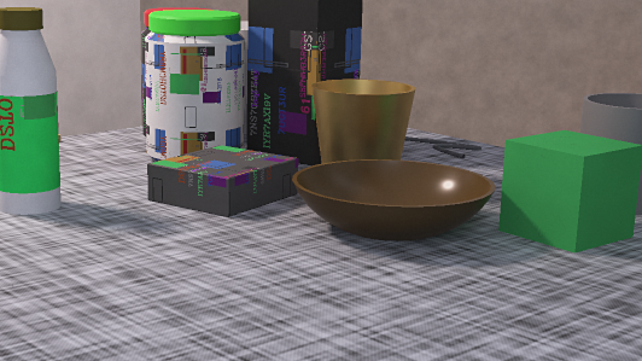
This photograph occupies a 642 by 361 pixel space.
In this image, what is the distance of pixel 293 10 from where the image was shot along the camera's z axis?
90.5 centimetres

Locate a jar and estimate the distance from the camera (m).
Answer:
(193, 81), 0.882 m

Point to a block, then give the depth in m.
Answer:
(570, 190), 0.698 m

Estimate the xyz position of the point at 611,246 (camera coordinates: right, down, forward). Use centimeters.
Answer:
(18.6, 4.3, 71.7)

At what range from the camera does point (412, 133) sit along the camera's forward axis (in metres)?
1.074

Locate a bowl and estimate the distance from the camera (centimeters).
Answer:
(392, 190), 79.0 centimeters

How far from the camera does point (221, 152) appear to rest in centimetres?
83.1

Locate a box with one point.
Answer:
(299, 33)

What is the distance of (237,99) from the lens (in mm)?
908

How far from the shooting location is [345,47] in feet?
3.062

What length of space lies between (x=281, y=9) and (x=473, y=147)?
0.222 meters

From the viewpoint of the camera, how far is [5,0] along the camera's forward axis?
129.8cm

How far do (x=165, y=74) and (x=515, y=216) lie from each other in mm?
314

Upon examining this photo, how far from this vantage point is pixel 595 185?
701 millimetres

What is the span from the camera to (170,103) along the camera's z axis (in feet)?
2.916

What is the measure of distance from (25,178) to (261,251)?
181mm

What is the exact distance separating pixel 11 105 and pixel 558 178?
361mm

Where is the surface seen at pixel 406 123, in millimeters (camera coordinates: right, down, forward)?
(64, -43, 838)
